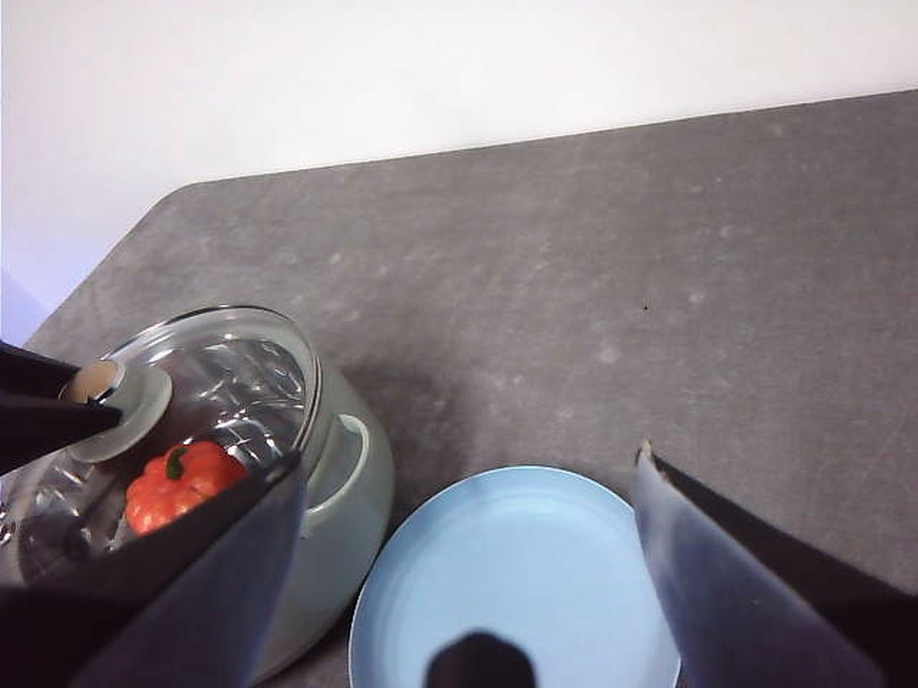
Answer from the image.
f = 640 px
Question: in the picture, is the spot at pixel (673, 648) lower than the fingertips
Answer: Yep.

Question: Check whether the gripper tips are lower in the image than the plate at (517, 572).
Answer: Nope.

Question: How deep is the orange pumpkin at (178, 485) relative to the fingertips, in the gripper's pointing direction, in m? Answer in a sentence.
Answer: The forward distance from the fingertips along the gripper's axis to the orange pumpkin at (178, 485) is 0.25 metres.

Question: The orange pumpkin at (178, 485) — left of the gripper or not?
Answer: yep

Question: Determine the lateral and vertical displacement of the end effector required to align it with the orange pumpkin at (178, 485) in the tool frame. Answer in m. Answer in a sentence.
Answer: The sideways and vertical offset from the gripper's axis to the orange pumpkin at (178, 485) is 0.19 metres left and 0.17 metres down.

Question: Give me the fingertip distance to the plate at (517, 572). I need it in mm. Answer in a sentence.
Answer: The plate at (517, 572) sits 312 millimetres from the gripper's fingertips.

